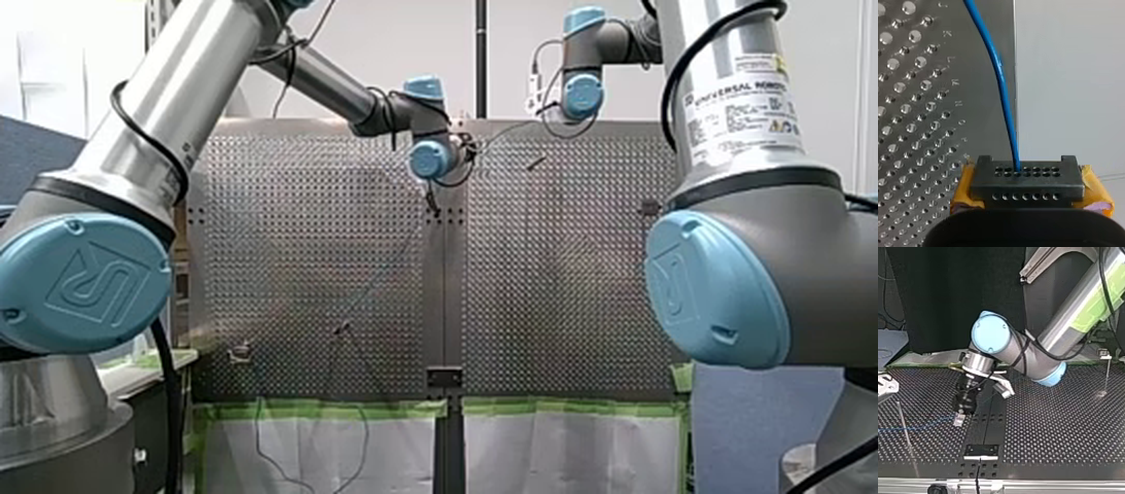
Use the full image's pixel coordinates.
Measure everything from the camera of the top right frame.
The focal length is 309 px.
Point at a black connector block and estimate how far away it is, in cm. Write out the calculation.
Position in the image: (1028, 180)
Endpoints: (972, 181), (1082, 181)
Apparent span = 1082 - 972 = 110 px
Actual span ≈ 4.0 cm
Depth = focal length * actual span / apparent span = 309 * 4.0 / 110 = 11.2 cm
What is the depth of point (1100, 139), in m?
1.194
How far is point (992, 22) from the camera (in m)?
0.228
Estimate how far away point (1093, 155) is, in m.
1.244
